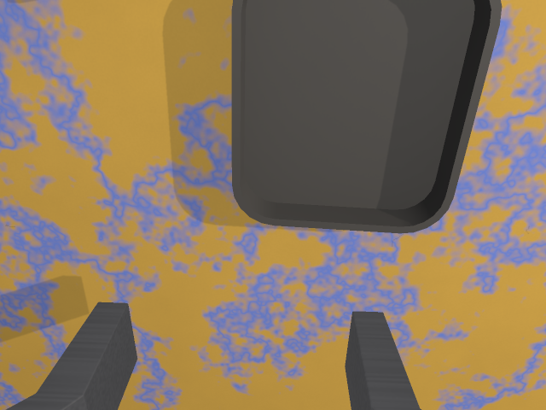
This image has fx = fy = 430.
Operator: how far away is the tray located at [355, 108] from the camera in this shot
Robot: 6.5 inches
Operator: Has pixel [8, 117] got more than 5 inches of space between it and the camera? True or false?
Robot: True
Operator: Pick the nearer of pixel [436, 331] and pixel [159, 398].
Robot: Pixel [436, 331]
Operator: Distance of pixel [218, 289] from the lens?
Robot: 8.4 inches
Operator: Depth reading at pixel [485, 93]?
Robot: 6.4 inches
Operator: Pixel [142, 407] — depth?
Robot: 10.2 inches
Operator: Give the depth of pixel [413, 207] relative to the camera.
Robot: 7.2 inches
